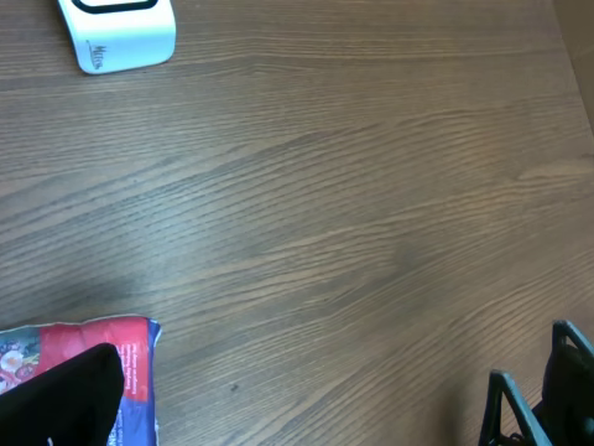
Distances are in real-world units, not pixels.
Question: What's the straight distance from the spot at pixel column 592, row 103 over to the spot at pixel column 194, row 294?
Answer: 81.5cm.

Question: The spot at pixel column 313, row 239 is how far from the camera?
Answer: 47.2cm.

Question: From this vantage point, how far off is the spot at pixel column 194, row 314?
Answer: 40.7cm.

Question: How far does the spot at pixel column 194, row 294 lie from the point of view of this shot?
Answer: 41.0cm.

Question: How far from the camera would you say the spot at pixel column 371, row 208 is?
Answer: 51.1cm.

